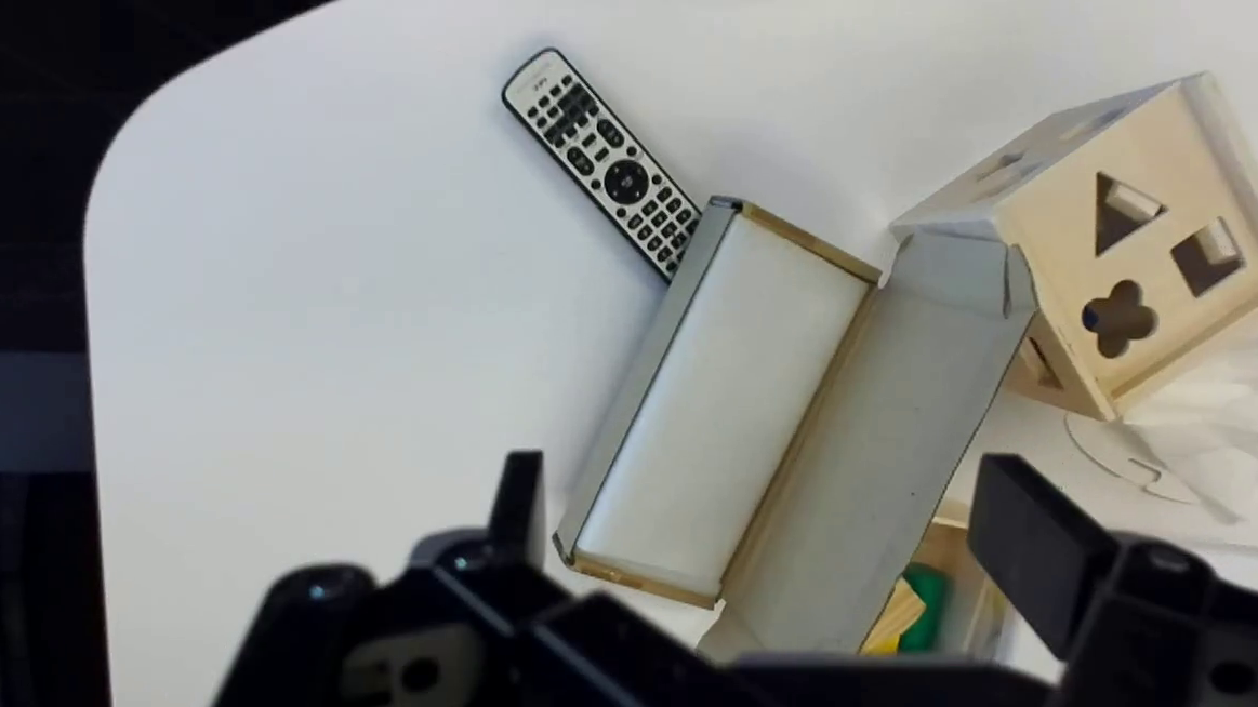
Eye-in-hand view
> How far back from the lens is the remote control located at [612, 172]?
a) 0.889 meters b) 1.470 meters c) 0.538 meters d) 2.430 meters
c
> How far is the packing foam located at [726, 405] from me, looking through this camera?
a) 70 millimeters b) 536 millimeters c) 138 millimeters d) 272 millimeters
b
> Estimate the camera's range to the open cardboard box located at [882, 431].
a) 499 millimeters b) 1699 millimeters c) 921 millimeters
a
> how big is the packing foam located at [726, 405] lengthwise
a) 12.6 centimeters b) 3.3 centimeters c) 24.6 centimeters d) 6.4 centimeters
c
